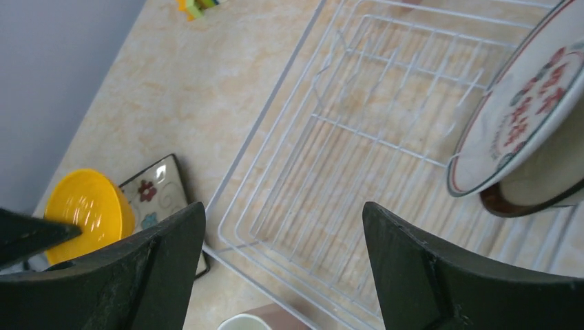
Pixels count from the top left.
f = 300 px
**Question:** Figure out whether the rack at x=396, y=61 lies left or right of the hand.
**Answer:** right

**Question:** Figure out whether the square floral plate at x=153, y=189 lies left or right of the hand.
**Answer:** left

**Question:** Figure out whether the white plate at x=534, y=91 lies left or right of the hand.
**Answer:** right

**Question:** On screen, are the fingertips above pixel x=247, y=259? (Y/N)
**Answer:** Y

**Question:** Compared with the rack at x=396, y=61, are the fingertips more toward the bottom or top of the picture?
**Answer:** bottom

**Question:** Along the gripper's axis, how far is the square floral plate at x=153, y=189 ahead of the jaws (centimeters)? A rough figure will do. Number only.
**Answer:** 22

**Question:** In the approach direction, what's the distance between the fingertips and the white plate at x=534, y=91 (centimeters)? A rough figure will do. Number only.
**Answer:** 14

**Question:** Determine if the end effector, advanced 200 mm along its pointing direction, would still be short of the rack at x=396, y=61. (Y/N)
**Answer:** Y

